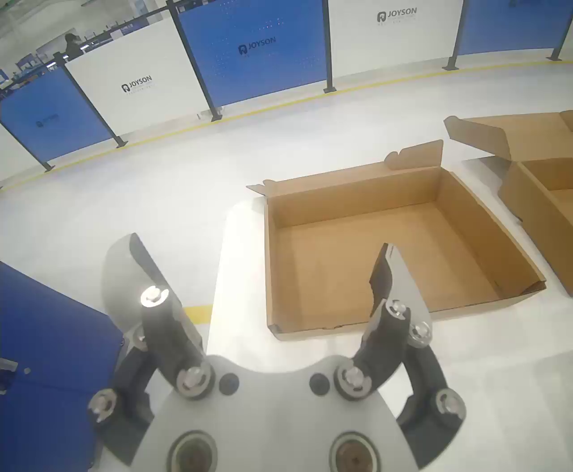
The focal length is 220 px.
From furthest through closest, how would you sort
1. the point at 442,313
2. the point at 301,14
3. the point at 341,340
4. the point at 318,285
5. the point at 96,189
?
the point at 96,189, the point at 301,14, the point at 318,285, the point at 341,340, the point at 442,313

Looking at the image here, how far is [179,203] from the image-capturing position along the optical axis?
183.4cm

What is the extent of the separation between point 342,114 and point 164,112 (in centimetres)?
228.9

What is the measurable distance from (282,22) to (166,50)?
1.302 m

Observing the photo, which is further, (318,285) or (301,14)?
(301,14)

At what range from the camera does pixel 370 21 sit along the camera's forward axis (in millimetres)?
2130

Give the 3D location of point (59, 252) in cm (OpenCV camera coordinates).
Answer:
(-191.4, 14.8, 176.8)

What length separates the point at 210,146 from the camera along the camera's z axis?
2375 mm

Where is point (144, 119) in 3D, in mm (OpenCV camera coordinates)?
(-1795, -1576, 2799)

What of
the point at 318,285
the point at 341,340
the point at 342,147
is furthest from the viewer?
the point at 342,147

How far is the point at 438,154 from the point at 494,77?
3331mm

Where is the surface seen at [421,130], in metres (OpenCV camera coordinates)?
(1.232, -0.898, 1.771)

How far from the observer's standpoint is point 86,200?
2.233 m

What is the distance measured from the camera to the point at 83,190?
2426 mm

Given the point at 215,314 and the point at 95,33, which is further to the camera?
the point at 95,33

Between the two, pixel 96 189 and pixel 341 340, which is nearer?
pixel 341 340

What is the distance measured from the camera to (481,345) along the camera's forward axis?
0.242 m

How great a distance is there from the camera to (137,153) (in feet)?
8.959

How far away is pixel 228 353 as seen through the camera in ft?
0.987

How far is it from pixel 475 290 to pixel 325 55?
3038 mm

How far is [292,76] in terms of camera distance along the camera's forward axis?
2552 millimetres

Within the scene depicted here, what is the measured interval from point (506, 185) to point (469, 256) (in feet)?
0.551

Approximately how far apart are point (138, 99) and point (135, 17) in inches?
33.53
